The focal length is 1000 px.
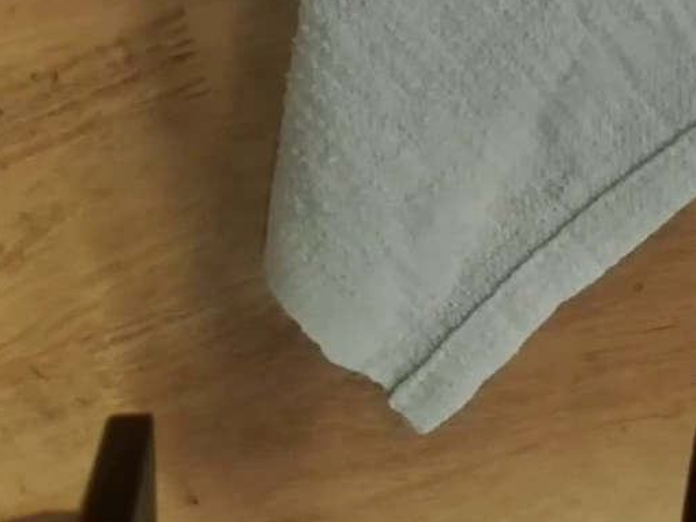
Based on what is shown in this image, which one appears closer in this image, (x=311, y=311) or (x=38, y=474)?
(x=311, y=311)

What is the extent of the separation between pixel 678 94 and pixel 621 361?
0.074 m

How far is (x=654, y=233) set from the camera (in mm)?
276

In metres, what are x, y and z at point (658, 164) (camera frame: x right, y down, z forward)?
(0.078, -0.024, 0.266)

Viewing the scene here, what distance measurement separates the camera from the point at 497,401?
28.6 cm

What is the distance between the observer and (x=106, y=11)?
0.243 m

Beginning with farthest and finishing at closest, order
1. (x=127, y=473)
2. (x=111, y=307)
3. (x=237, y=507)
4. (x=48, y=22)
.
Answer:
(x=237, y=507)
(x=111, y=307)
(x=48, y=22)
(x=127, y=473)

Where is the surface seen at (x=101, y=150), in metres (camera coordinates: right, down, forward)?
(-0.063, -0.028, 0.253)

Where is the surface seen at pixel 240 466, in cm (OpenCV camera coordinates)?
(-3.1, 5.9, 28.3)

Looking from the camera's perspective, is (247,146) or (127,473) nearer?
(127,473)

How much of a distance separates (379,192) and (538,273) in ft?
0.170

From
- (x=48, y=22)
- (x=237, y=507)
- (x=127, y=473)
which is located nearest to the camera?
(x=127, y=473)

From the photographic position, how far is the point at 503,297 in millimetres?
272

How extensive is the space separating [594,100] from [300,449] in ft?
0.399

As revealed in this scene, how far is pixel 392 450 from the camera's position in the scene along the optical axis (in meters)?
0.287

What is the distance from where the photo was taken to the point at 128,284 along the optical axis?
26.4 cm

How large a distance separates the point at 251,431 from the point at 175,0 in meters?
0.118

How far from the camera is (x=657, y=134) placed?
265 millimetres

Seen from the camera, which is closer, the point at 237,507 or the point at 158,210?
the point at 158,210

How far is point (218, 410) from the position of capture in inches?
10.92

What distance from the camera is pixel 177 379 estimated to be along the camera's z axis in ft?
0.896

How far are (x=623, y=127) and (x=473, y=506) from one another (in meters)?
0.114

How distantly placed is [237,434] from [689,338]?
128 mm
